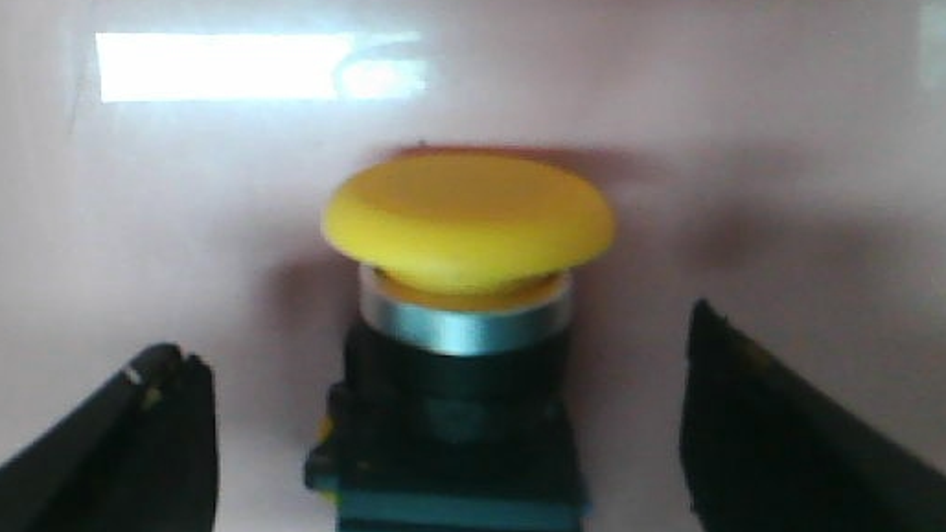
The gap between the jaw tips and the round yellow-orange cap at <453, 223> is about 2.4cm.
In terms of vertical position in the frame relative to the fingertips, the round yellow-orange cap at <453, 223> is further up.
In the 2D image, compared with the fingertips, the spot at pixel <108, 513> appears lower.
